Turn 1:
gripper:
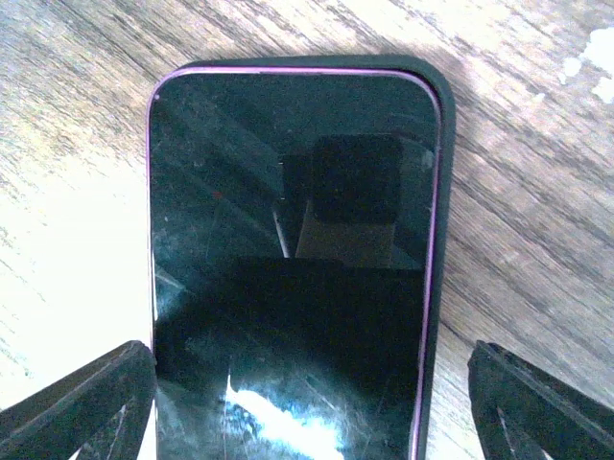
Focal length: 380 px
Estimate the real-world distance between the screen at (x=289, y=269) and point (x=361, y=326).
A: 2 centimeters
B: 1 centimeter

A

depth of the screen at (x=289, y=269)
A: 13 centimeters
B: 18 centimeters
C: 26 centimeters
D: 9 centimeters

D

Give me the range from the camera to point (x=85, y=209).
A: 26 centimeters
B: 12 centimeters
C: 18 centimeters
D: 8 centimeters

B

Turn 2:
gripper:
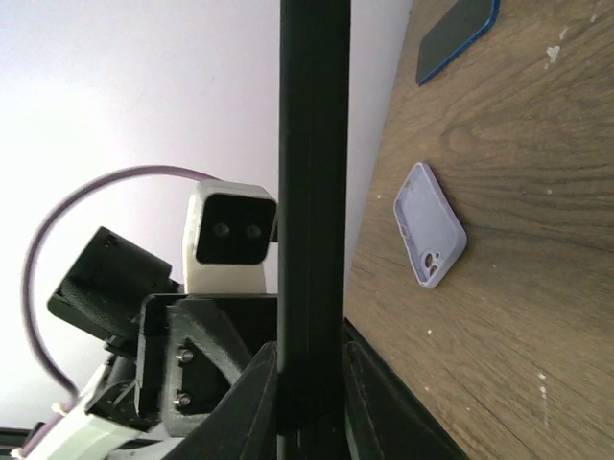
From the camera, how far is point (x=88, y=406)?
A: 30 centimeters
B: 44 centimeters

A

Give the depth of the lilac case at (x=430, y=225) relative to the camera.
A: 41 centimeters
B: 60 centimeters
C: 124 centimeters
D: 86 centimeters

A

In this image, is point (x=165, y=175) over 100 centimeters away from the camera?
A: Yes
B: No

B

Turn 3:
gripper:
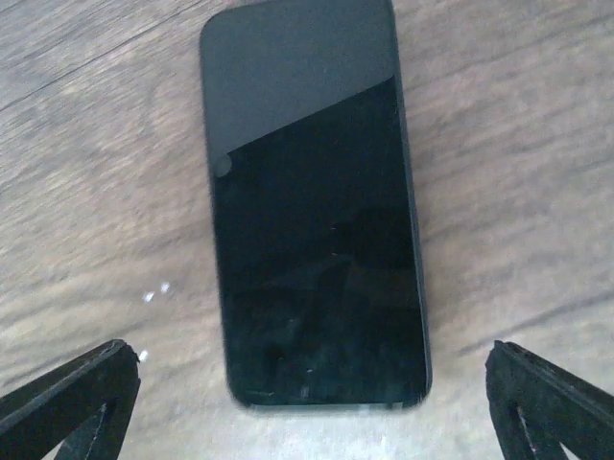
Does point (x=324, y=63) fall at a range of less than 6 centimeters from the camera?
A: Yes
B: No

B

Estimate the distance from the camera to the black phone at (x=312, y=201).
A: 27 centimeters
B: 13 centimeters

B

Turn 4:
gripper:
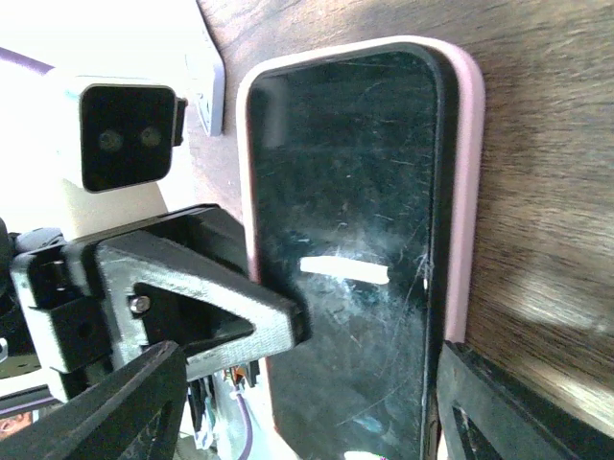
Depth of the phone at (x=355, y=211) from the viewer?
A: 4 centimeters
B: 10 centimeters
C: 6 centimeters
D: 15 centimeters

B

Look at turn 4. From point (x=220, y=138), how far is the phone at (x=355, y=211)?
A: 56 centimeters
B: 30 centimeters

B

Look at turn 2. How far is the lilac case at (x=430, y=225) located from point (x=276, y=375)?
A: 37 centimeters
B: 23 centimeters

A

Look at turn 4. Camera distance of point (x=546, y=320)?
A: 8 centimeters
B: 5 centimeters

A

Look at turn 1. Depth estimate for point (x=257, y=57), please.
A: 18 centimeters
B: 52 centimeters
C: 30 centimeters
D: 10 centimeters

D

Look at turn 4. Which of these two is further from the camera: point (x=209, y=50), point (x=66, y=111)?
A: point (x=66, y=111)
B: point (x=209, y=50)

B

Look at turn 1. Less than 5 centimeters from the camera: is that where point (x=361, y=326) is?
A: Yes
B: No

B

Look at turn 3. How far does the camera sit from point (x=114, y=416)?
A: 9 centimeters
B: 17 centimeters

A

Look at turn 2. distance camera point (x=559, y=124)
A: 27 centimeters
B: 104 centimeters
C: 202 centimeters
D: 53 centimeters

A

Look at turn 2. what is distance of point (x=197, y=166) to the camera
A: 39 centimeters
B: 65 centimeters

B

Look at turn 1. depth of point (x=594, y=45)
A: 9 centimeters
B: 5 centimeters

A

